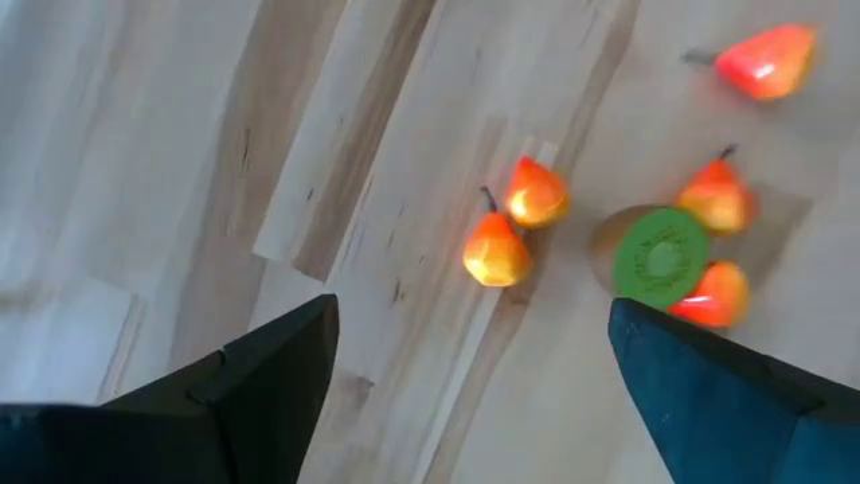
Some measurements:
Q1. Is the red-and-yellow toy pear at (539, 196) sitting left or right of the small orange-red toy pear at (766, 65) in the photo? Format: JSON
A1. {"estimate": "left"}

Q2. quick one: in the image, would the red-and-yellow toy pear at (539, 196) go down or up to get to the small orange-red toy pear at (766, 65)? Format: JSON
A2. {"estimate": "up"}

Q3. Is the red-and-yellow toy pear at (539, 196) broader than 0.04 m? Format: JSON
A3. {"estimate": false}

